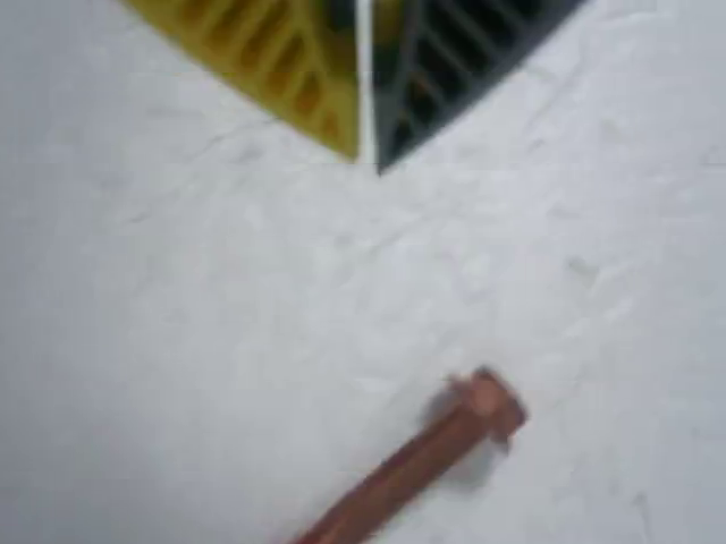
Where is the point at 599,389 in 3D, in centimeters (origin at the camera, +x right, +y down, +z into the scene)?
(10.3, 5.1, 21.5)

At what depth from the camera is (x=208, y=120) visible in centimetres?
23.7

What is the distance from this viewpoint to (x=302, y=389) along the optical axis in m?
0.234

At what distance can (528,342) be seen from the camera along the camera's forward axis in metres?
0.218

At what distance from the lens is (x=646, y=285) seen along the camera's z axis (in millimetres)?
211

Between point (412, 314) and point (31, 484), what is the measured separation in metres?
0.209

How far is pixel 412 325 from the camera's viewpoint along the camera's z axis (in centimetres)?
22.6

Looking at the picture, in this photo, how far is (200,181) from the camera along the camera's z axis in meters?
0.239

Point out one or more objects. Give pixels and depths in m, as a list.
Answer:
- copper-coloured hex-head bolt (429, 457): 0.212 m

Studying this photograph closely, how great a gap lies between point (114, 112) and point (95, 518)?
196mm

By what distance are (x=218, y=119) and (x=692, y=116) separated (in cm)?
19.9

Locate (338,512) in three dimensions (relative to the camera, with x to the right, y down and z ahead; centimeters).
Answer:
(-0.5, 10.8, 22.5)

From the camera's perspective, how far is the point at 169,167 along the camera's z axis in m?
0.241

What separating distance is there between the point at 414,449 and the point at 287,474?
0.062 meters

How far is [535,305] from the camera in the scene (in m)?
0.218
